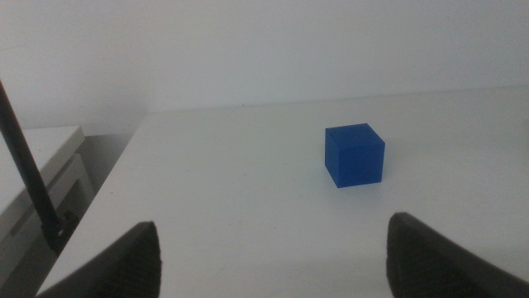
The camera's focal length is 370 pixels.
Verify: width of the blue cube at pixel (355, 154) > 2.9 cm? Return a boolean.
True
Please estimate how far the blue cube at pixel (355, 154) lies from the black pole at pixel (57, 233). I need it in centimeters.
34.5
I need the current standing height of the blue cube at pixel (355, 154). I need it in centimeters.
5.3
